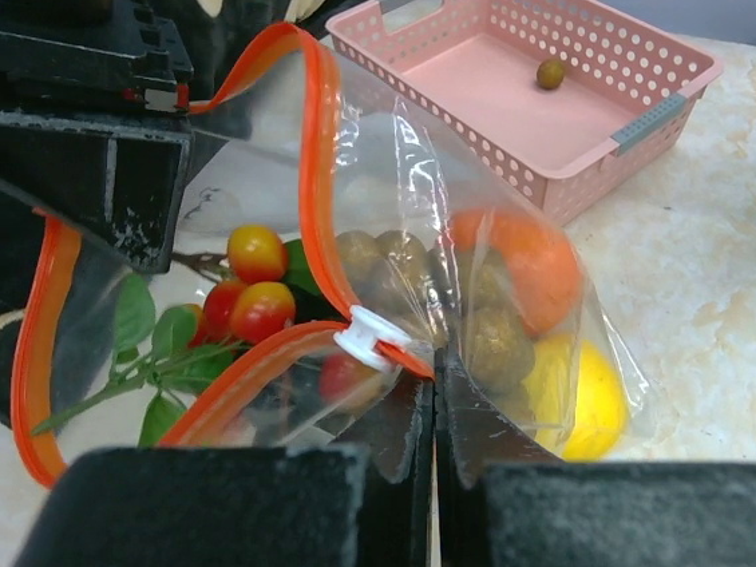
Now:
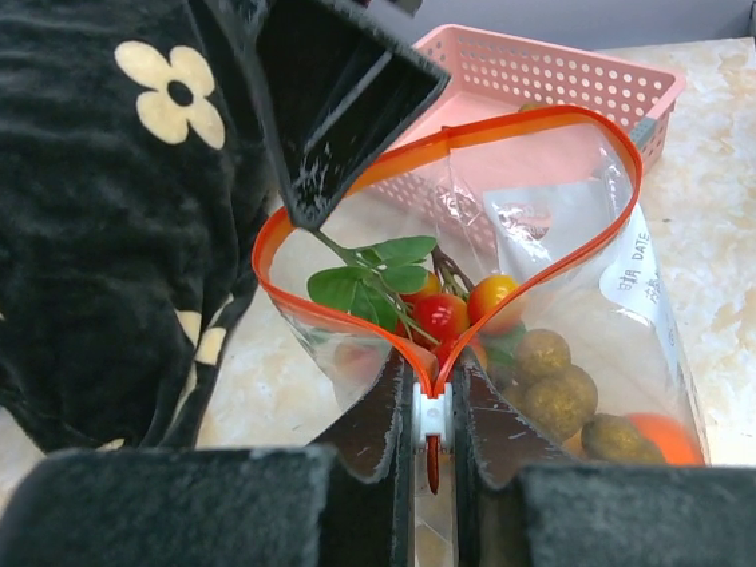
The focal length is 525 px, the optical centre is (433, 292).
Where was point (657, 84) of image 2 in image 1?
[692, 66]
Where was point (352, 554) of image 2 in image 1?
on the gripper
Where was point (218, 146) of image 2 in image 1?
[213, 14]
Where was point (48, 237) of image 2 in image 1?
out of view
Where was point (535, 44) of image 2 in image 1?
out of view
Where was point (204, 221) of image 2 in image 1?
hidden
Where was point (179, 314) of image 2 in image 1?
hidden
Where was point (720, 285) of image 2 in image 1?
[708, 282]
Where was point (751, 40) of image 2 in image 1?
out of view
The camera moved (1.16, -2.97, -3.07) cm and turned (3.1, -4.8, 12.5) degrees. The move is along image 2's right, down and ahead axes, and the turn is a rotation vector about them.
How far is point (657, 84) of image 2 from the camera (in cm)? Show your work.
Same point in image 1: (692, 66)
Lens distortion: small
Without the rotation = (692, 66) rotated by (-3.1, 4.8, -12.5) degrees = (687, 34)
Parallax in y = 34 − 84 = -50 px
Pixels from centre = 34 − 292 = -258 px
Depth = (focal length × move down − pixels from centre × move ahead) ÷ parallax = (525 × (-2.97) − (-258) × (-3.07)) ÷ (-50) = (-1559.25 − 792.06) ÷ (-50) = -2351.31 ÷ (-50) = 47.0 cm
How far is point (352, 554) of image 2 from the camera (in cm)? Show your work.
Same point in image 1: it moves with the camera, so can't triangulate
Depth by eye ≈ 4.8 cm
